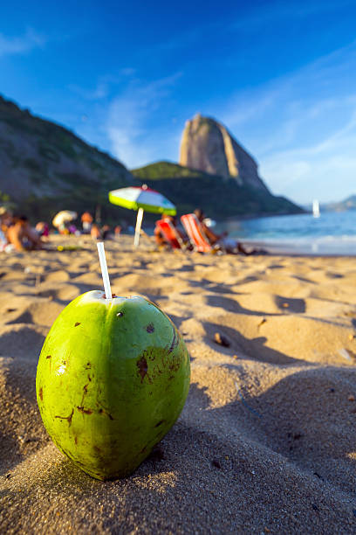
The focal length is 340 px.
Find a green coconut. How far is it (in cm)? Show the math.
Location: (111, 381)
Opposite edges: (99, 477), (121, 297)
Apparent size = √((121 − 99)² + (477 − 297)²) = 181 px
Physical size ≈ 19.8 cm
Distance from the camera = focal length × physical size ÷ apparent size = 340 × 19.8 ÷ 181 = 37.2 cm
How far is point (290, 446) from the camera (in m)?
0.43
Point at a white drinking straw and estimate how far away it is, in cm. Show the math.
Location: (104, 269)
Opposite edges: (99, 241), (109, 298)
Apparent size = √((109 − 99)² + (298 − 241)²) = 58 px
Physical size ≈ 6.6 cm
Distance from the camera = focal length × physical size ÷ apparent size = 340 × 6.6 ÷ 58 = 38.7 cm
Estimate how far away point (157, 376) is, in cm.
37.0
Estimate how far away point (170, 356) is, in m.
0.38
